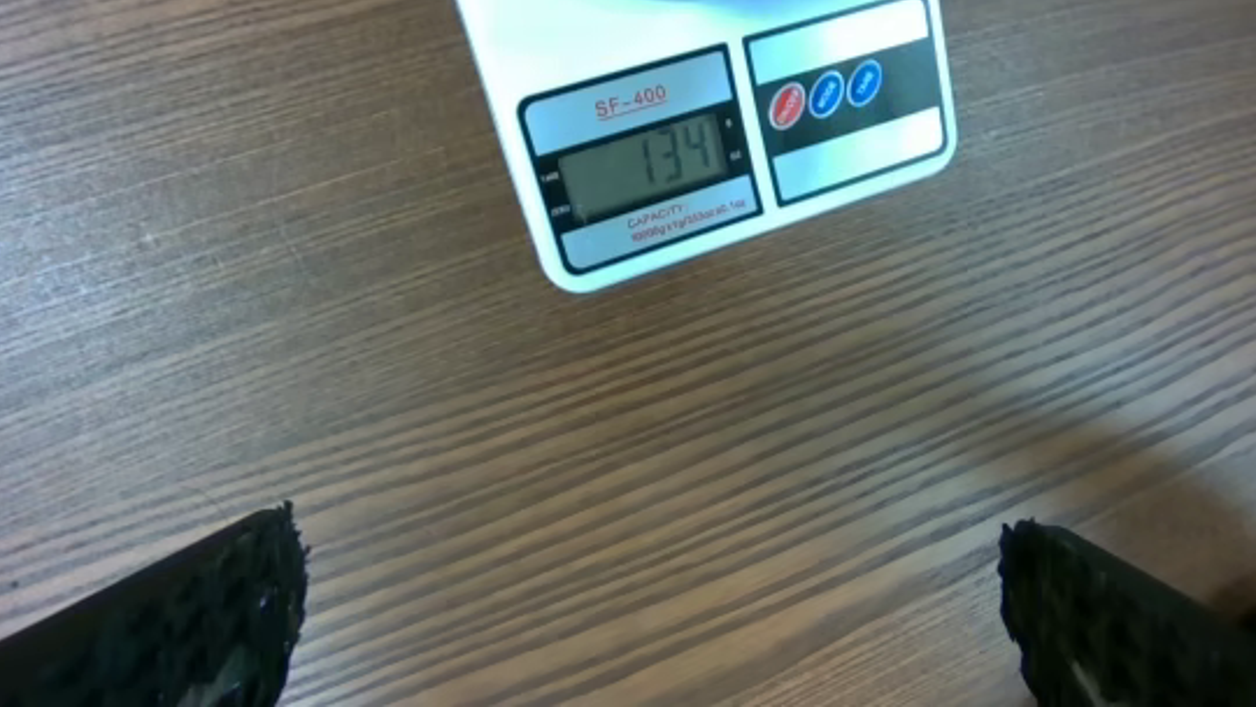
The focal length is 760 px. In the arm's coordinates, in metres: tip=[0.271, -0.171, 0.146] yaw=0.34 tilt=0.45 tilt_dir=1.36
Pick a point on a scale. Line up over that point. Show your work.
Scale: at (724, 101)
Spot straight below the gripper: (548, 355)
Gap right in the picture ≈ 0.052 m
Gap up in the picture ≈ 0.082 m
Picture right, in the arm's axes = (cos(yaw), sin(yaw)) = (cos(0.34), sin(0.34)) = (0.943, 0.333)
Picture up, in the arm's axes = (-sin(yaw), cos(yaw)) = (-0.333, 0.943)
Move = gap right · picture right + gap up · picture up = 0.052 · (0.943, 0.333) + 0.082 · (-0.333, 0.943) = (0.022, 0.095) m
Goal = tip + move = (0.271, -0.171) + (0.022, 0.095) = (0.293, -0.076) m
Distance to move = √(0.022² + 0.095²) = 0.098 m
Lined up before moving (within 0.02 m)? 0.098 ≥ 0.02, so no
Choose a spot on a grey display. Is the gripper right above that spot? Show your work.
Grey display: at (657, 161)
Spot straight below the gripper: (548, 355)
Gap right in the picture ≈ 0.031 m
Gap up in the picture ≈ 0.063 m
Picture right, in the arm's axes = (cos(yaw), sin(yaw)) = (cos(0.34), sin(0.34)) = (0.943, 0.333)
Picture up, in the arm's axes = (-sin(yaw), cos(yaw)) = (-0.333, 0.943)
Move = gap right · picture right + gap up · picture up = 0.031 · (0.943, 0.333) + 0.063 · (-0.333, 0.943) = (0.008, 0.070) m
Goal = tip + move = (0.271, -0.171) + (0.008, 0.070) = (0.279, -0.101) m
Distance to move = √(0.008² + 0.070²) = 0.070 m
Lined up (within 0.02 m)? 0.070 ≥ 0.02, so no
